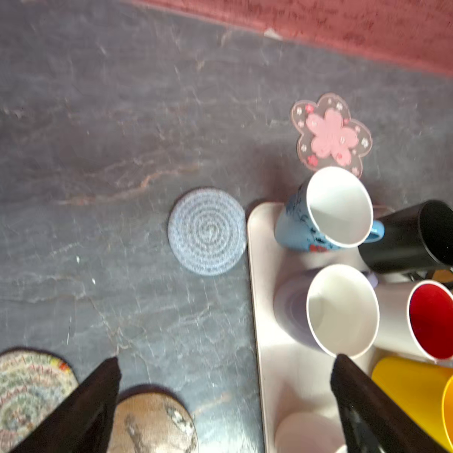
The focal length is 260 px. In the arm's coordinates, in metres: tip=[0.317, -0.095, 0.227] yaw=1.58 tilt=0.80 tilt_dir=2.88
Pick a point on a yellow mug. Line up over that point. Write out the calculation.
Yellow mug: pixel (436, 408)
Spot straight below the gripper: (176, 327)
Offset right in the image ≈ 0.249 m
Offset up in the image ≈ -0.070 m
Image right, in the arm's axes = (cos(yaw), sin(yaw)) = (cos(1.58), sin(1.58)) = (-0.009, 1.000)
Image up, in the arm's axes = (-sin(yaw), cos(yaw)) = (-1.000, -0.009)
Move = offset right * image right + offset up * image up = 0.249 * (-0.009, 1.000) + (-0.070) * (-1.000, -0.009) = (0.068, 0.250) m
Target = tip + move = (0.317, -0.095) + (0.068, 0.250) = (0.385, 0.155) m
Length of the move = sqrt(0.068^2 + 0.250^2) = 0.259 m
Lined up to begin with (within 0.02 m)? 0.259 >= 0.02, so no
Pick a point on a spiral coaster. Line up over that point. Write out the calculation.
Spiral coaster: pixel (207, 224)
Spot straight below the gripper: (176, 327)
Offset right in the image ≈ 0.033 m
Offset up in the image ≈ 0.119 m
Image right, in the arm's axes = (cos(yaw), sin(yaw)) = (cos(1.58), sin(1.58)) = (-0.009, 1.000)
Image up, in the arm's axes = (-sin(yaw), cos(yaw)) = (-1.000, -0.009)
Move = offset right * image right + offset up * image up = 0.033 * (-0.009, 1.000) + 0.119 * (-1.000, -0.009) = (-0.119, 0.032) m
Target = tip + move = (0.317, -0.095) + (-0.119, 0.032) = (0.198, -0.063) m
Length of the move = sqrt((-0.119)^2 + 0.032^2) = 0.123 m
Lined up to begin with (within 0.02 m)? 0.123 >= 0.02, so no
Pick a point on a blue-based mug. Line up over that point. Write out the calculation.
Blue-based mug: pixel (345, 213)
Spot straight below the gripper: (176, 327)
Offset right in the image ≈ 0.183 m
Offset up in the image ≈ 0.119 m
Image right, in the arm's axes = (cos(yaw), sin(yaw)) = (cos(1.58), sin(1.58)) = (-0.009, 1.000)
Image up, in the arm's axes = (-sin(yaw), cos(yaw)) = (-1.000, -0.009)
Move = offset right * image right + offset up * image up = 0.183 * (-0.009, 1.000) + 0.119 * (-1.000, -0.009) = (-0.121, 0.182) m
Target = tip + move = (0.317, -0.095) + (-0.121, 0.182) = (0.196, 0.087) m
Length of the move = sqrt((-0.121)^2 + 0.182^2) = 0.219 m
Lined up to begin with (within 0.02 m)? 0.219 >= 0.02, so no
